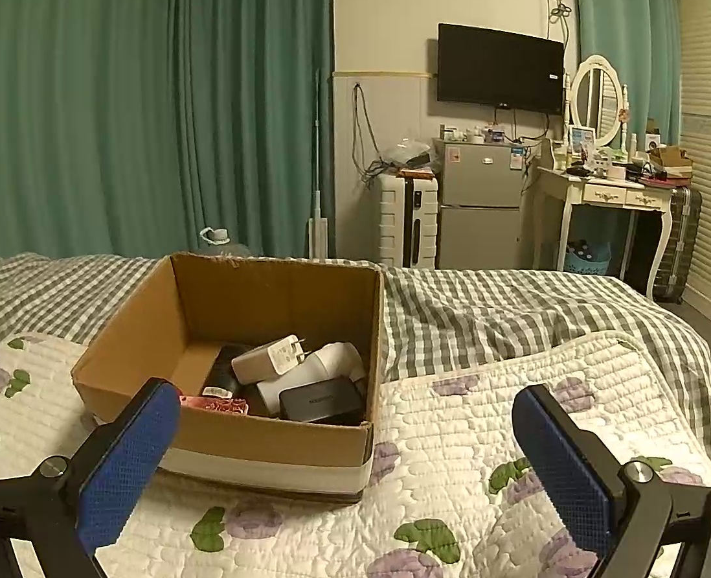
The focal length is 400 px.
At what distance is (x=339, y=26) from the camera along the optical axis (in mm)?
1850

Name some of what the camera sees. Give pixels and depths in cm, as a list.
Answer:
- small fridge (478,205): 179.7 cm
- white floral quilt (446,520): 25.2 cm
- open cardboard box (278,445): 23.6 cm
- dressing table (608,196): 163.7 cm
- white suitcase (407,221): 180.7 cm
- white charger plug (266,358): 34.6 cm

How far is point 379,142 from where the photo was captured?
2069 millimetres

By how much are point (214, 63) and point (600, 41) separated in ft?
7.49

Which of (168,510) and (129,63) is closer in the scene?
(168,510)

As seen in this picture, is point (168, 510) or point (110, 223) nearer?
point (168, 510)

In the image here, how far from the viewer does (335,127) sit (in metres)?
2.07

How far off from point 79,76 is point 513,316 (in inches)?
65.49

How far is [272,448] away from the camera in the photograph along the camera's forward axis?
23.8 centimetres

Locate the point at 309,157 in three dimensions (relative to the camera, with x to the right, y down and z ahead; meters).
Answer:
(-0.257, -0.743, 2.165)

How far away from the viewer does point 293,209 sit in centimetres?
228.1

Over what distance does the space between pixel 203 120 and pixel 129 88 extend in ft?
1.98

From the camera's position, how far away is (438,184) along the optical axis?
1738mm

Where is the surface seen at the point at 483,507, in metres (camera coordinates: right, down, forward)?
(0.095, 0.164, 0.256)

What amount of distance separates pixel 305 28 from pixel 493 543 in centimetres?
233.6

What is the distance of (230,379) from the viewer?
14.33 inches

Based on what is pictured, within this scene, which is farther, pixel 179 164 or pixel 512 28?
pixel 179 164

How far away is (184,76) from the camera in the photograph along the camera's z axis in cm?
192.2
